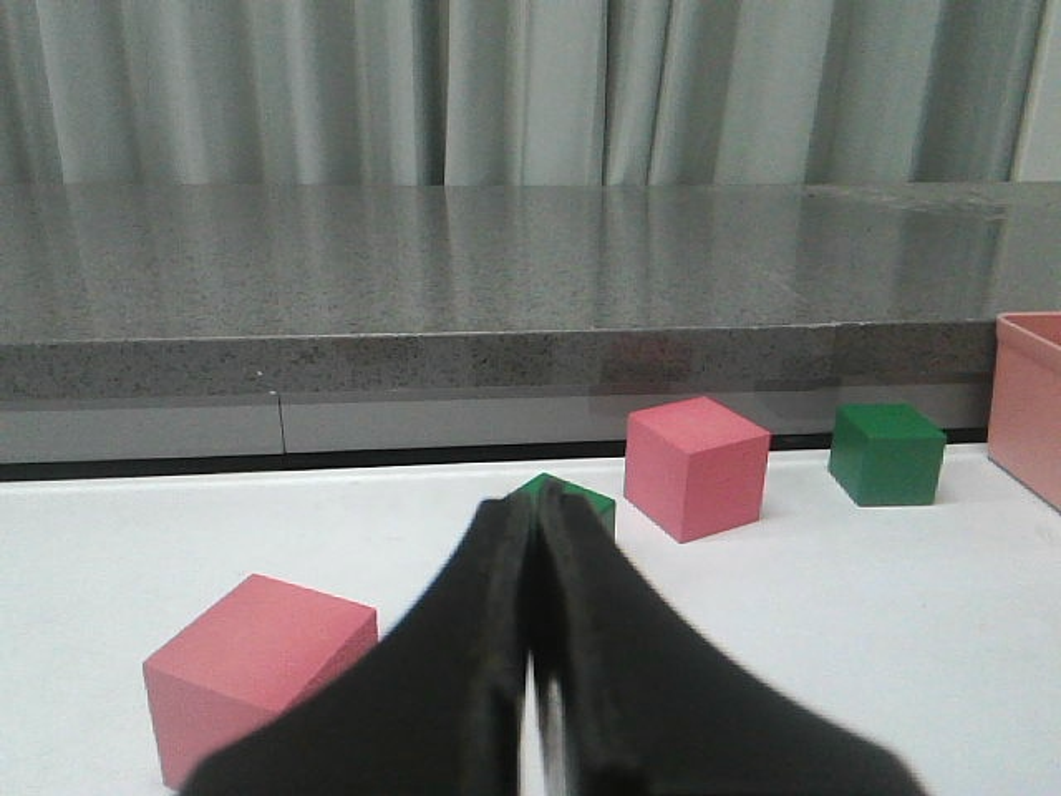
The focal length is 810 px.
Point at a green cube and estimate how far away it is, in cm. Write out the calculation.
Location: (886, 456)
Edges: (886, 405), (886, 504)
Apparent span = 504 − 405 = 99 px
Real span ≈ 6.3 cm
Depth = focal length × real span ÷ apparent span = 810 × 6.3 ÷ 99 = 51.5 cm
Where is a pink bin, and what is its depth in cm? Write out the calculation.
Location: (1025, 405)
Edges: (1024, 314), (1024, 483)
Apparent span = 483 − 314 = 169 px
Real span ≈ 10.8 cm
Depth = focal length × real span ÷ apparent span = 810 × 10.8 ÷ 169 = 51.8 cm
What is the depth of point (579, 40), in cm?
104.6
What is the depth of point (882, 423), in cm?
50.8
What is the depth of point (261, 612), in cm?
32.0
